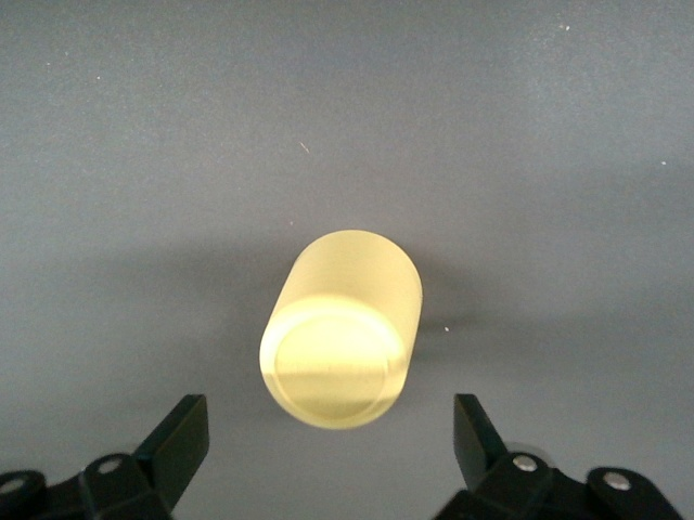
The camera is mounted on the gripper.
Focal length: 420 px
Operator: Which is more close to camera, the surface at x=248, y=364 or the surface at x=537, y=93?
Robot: The surface at x=537, y=93
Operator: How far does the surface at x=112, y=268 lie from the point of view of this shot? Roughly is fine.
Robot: Roughly 243 millimeters
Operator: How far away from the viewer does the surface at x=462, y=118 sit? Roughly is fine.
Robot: Roughly 207 millimeters
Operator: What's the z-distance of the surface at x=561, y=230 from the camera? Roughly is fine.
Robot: Roughly 217 millimeters
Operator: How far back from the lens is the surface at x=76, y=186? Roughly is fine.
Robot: Roughly 233 millimeters
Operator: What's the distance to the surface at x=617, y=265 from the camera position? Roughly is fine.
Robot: Roughly 219 millimeters
